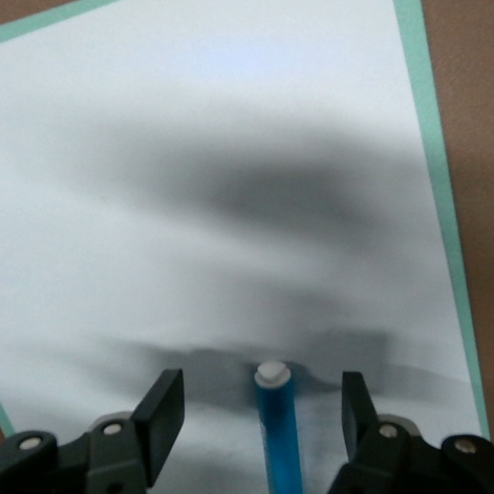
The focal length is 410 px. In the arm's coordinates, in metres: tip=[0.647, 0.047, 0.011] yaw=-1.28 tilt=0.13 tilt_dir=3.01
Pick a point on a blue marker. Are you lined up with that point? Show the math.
Blue marker: at (276, 430)
Spot straight below the gripper: (266, 388)
Offset right in the image ≈ 0.003 m
Offset up in the image ≈ -0.020 m
Image right, in the arm's axes = (cos(yaw), sin(yaw)) = (cos(-1.28), sin(-1.28)) = (0.287, -0.958)
Image up, in the arm's axes = (-sin(yaw), cos(yaw)) = (0.958, 0.287)
Move = offset right · image right + offset up · image up = 0.003 · (0.287, -0.958) + (-0.020) · (0.958, 0.287) = (-0.018, -0.009) m
Target = tip + move = (0.647, 0.047) + (-0.018, -0.009) = (0.629, 0.038) m
Distance to move = √((-0.018)² + (-0.009)²) = 0.02012 m
Lined up (within 0.02 m)? 0.02012 ≥ 0.02, so no
